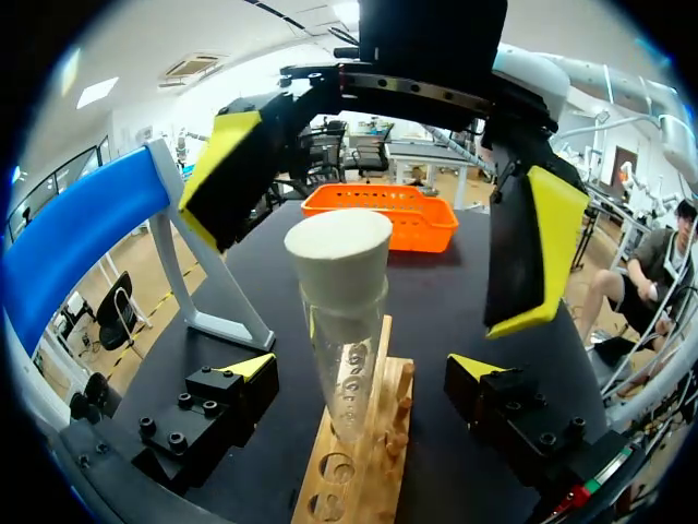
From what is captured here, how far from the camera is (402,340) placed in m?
0.284

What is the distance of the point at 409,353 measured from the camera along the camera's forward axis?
0.268 metres

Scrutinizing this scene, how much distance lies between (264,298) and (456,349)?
293 millimetres

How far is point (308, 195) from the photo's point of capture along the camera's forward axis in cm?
145.1

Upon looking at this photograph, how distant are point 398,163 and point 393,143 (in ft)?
1.959

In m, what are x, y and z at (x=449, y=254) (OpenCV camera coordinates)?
(0.176, -0.036, 0.431)

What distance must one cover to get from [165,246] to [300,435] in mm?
259

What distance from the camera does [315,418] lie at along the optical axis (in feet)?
0.668

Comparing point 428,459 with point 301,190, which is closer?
point 428,459

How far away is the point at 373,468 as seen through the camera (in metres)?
0.148

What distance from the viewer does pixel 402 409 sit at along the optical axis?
0.152 meters

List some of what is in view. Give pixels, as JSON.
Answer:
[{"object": "white stopper", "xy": [338, 255]}, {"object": "tube", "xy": [347, 359]}]

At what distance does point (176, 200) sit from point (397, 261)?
1.169 ft

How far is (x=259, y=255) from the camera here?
44.3cm

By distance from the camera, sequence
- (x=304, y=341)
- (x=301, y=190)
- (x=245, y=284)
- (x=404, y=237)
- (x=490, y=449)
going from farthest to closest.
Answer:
(x=301, y=190) → (x=404, y=237) → (x=245, y=284) → (x=304, y=341) → (x=490, y=449)

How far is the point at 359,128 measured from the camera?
356.5 cm

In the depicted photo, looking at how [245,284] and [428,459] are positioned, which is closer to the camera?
[428,459]

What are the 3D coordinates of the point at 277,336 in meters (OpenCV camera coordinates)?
(-0.111, 0.085, 0.289)
